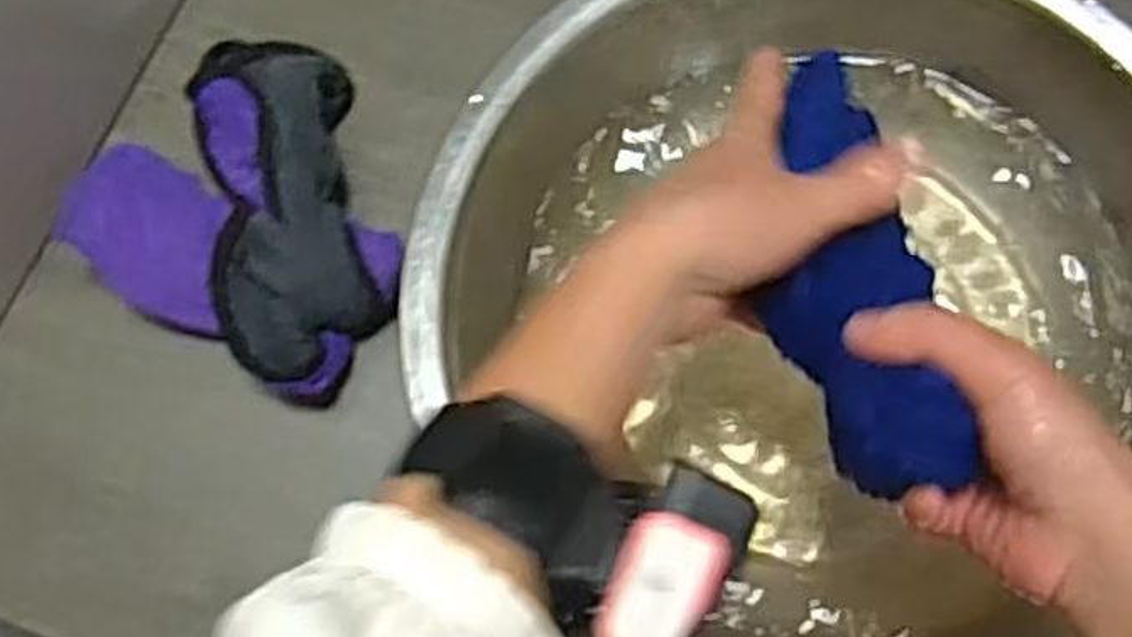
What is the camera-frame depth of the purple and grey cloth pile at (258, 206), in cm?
53.5
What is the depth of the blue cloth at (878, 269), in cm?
38.5
